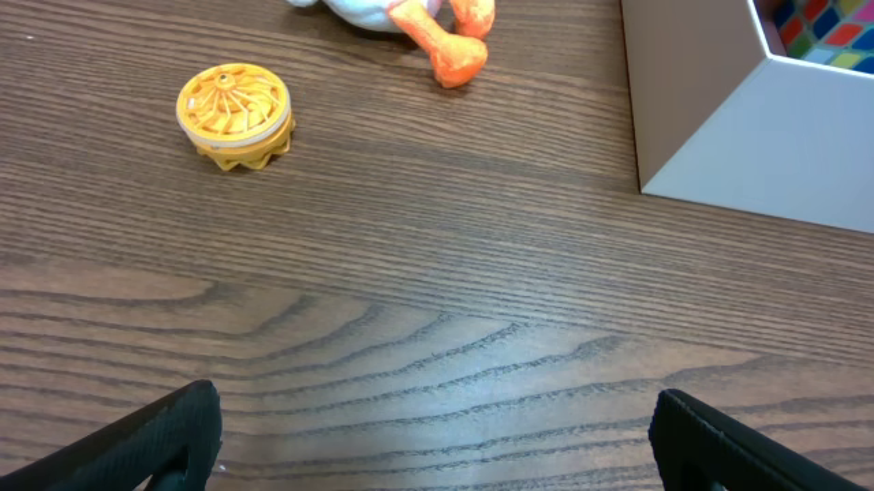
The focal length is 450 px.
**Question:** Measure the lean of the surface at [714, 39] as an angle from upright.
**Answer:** about 1 deg

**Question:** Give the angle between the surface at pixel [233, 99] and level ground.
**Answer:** about 7 deg

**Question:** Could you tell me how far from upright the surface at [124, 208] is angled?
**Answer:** about 90 deg

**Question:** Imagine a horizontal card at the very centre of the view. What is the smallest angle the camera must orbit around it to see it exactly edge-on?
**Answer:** about 63 deg

